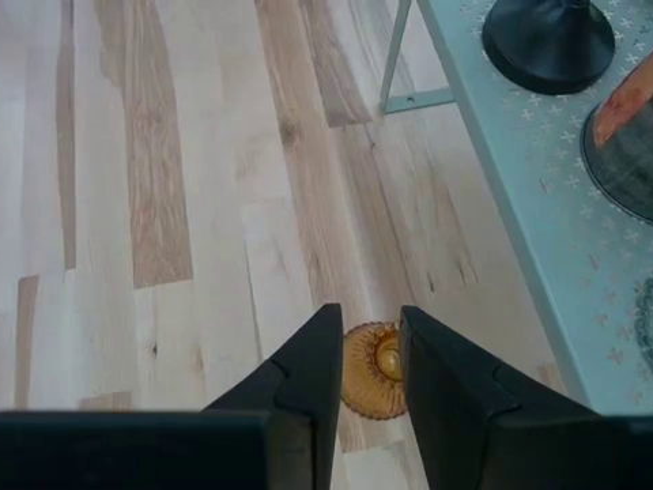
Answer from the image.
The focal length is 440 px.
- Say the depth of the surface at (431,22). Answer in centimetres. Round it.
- Somewhere near 24cm.
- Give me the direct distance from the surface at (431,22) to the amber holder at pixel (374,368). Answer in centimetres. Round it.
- Close to 19cm.
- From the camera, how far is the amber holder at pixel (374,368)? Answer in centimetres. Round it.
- The amber holder at pixel (374,368) sits about 24cm away.
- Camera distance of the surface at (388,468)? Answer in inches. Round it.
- The depth is 12in.
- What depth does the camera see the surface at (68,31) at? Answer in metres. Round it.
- About 0.43m from the camera.
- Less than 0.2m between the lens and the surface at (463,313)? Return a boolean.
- False
